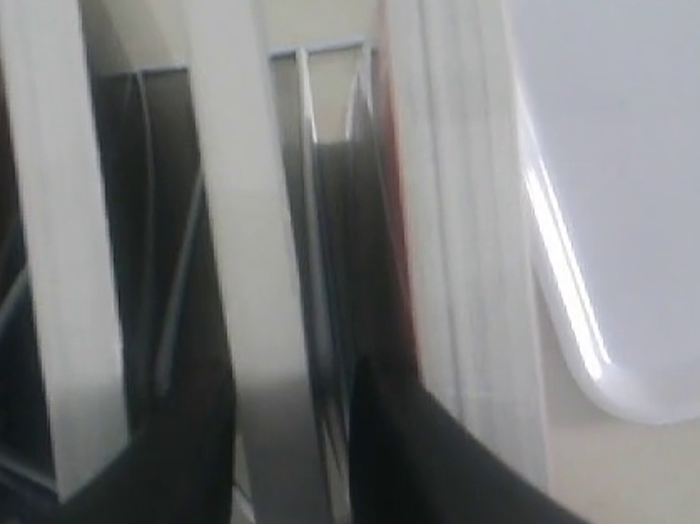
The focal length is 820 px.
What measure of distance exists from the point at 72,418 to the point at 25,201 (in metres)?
0.031

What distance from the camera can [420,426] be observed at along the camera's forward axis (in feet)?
0.310

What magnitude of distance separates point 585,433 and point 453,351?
0.234 m

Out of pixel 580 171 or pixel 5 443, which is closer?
pixel 5 443

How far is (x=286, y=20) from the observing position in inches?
12.82

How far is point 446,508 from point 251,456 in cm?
4.3

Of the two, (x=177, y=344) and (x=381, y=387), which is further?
(x=177, y=344)

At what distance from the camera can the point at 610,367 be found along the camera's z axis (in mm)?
324

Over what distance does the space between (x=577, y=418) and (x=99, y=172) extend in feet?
0.844

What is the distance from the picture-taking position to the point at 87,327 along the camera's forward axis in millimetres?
113

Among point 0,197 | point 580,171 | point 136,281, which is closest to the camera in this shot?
point 136,281

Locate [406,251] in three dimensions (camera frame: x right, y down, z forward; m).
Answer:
(0.008, -0.001, 0.112)

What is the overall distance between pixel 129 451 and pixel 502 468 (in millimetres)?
39

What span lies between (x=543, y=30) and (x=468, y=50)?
0.229 meters

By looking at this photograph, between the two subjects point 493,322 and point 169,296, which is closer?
point 493,322

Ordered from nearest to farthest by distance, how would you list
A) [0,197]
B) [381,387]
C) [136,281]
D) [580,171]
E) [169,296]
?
1. [381,387]
2. [136,281]
3. [169,296]
4. [0,197]
5. [580,171]

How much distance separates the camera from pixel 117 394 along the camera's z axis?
0.372 ft

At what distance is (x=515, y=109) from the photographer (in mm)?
110

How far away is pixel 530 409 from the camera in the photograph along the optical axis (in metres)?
0.113

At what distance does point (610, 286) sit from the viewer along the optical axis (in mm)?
324

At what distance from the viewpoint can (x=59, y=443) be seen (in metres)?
0.113

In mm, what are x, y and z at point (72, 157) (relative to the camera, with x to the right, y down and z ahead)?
(-39, -15, 112)

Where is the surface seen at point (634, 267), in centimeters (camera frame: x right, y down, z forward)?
(10.8, 0.2, 32.3)
